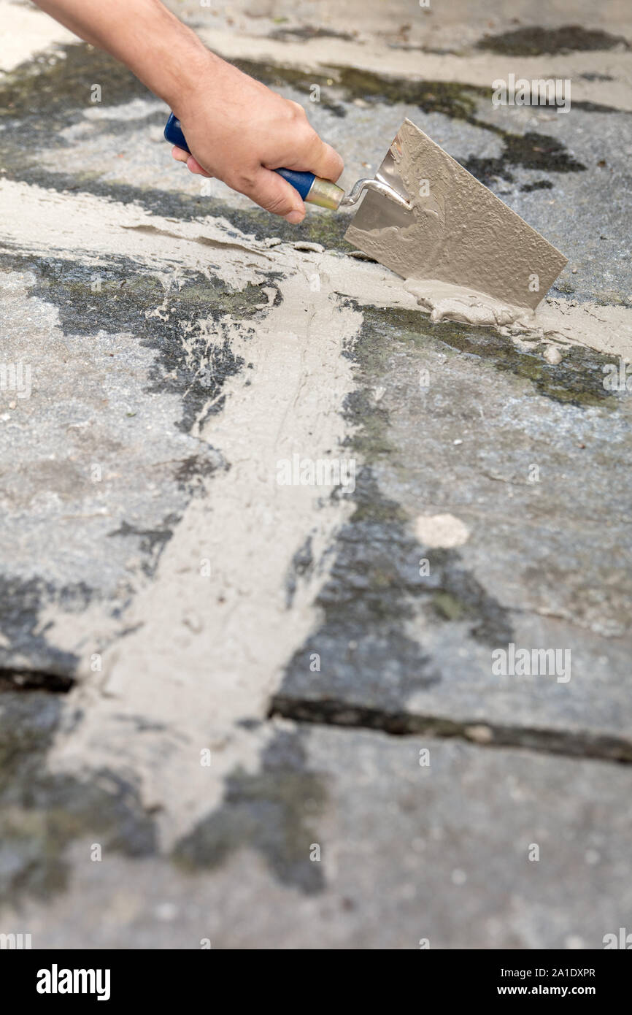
Operator: I need the length of the blue trowel handle. Use cm. No need to be exact.
Robot: 11cm.
Operator: What is the true length of the trowel, not its size in pixels (cm)? No need to be exact.
Robot: 26cm.
